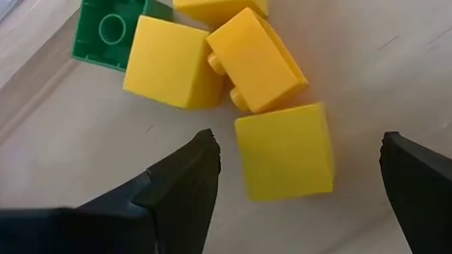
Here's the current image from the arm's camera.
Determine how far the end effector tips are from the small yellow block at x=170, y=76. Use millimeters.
53mm

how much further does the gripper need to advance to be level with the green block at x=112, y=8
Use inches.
1.6in

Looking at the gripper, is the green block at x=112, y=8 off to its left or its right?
left

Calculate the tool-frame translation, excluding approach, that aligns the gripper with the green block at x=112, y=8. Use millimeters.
left: 79mm and up: 42mm

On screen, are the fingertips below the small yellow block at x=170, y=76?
yes

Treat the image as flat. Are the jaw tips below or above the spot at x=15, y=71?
below

